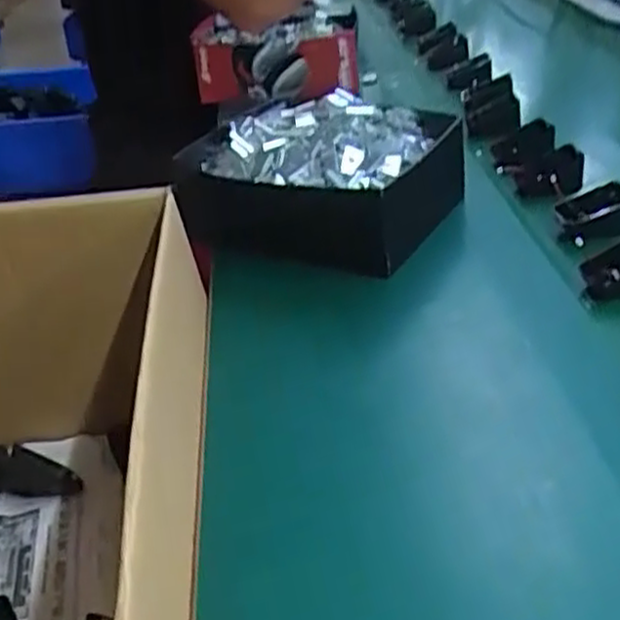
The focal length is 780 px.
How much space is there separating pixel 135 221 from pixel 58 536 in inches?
11.57

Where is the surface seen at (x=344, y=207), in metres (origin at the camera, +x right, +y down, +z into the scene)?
(0.029, -0.087, 0.657)

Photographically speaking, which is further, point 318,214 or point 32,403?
point 32,403

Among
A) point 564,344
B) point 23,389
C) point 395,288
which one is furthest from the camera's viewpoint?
point 23,389

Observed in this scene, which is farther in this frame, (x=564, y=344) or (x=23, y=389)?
(x=23, y=389)

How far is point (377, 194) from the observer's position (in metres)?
0.646

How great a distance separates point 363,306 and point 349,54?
0.546m

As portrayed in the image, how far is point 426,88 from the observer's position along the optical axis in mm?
1173

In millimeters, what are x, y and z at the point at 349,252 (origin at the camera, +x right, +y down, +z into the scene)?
(35, -51, 690)

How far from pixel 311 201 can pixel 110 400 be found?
0.955 feet

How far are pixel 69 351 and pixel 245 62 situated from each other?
0.587 m

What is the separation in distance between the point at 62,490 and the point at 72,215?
261 millimetres

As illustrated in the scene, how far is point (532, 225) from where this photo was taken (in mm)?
761

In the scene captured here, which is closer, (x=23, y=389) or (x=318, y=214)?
(x=318, y=214)

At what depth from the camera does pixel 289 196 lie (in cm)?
67.3

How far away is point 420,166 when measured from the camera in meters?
0.688

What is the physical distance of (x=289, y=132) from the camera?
751 millimetres

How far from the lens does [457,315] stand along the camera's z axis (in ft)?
2.063

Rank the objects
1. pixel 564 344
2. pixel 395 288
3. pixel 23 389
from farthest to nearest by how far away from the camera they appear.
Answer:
1. pixel 23 389
2. pixel 395 288
3. pixel 564 344

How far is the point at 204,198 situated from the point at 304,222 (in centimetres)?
9.6

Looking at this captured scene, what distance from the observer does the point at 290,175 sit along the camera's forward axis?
0.695 meters

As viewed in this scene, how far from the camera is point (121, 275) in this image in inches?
26.30

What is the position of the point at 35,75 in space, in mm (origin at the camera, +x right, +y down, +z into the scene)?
(-726, -621, 2050)
